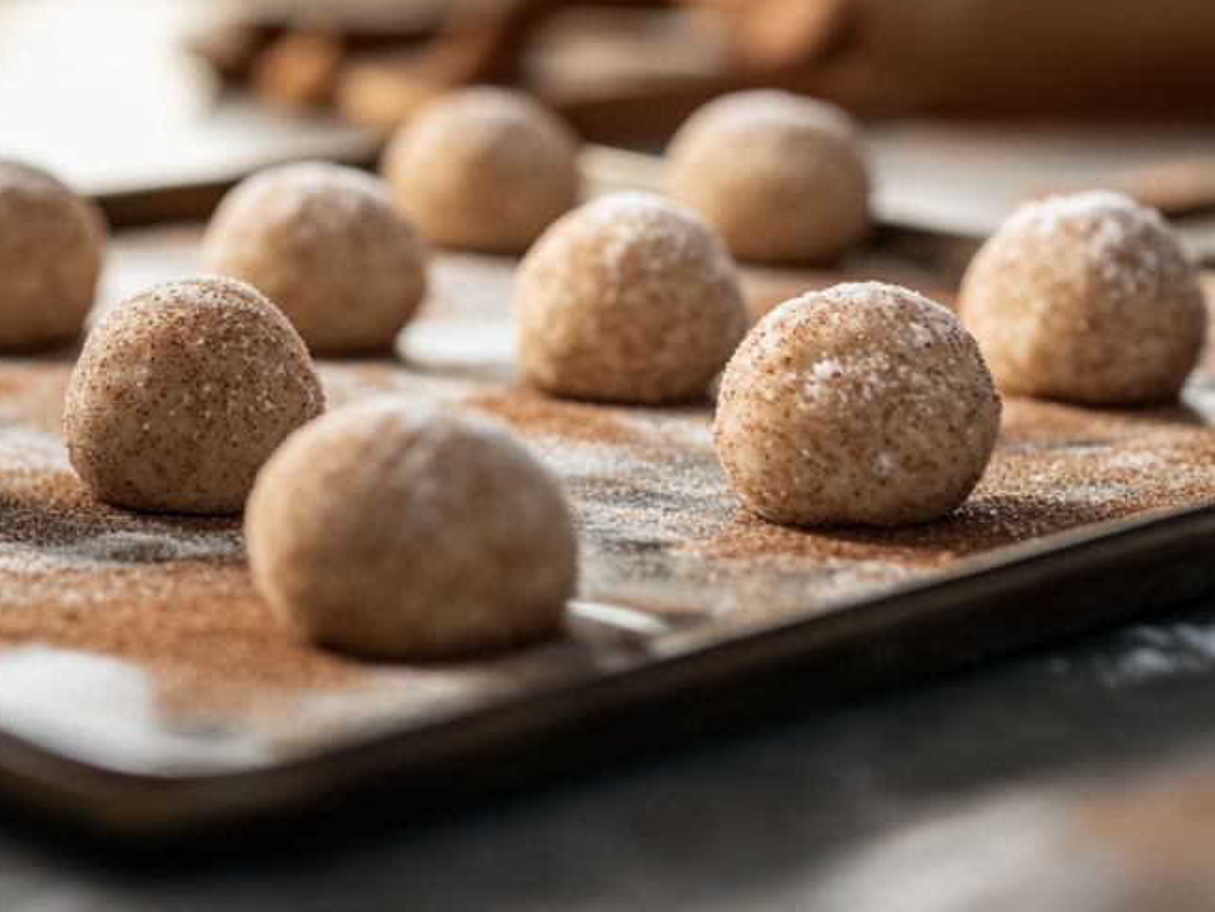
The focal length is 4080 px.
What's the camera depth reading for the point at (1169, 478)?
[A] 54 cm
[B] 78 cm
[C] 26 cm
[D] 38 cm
[A]

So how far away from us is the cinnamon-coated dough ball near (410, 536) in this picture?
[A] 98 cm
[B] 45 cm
[B]

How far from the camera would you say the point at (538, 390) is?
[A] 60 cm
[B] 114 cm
[A]

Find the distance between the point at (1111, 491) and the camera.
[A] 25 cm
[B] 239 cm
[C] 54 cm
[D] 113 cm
[C]

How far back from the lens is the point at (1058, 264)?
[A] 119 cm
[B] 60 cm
[B]

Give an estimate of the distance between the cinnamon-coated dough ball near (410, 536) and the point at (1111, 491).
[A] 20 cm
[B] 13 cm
[B]

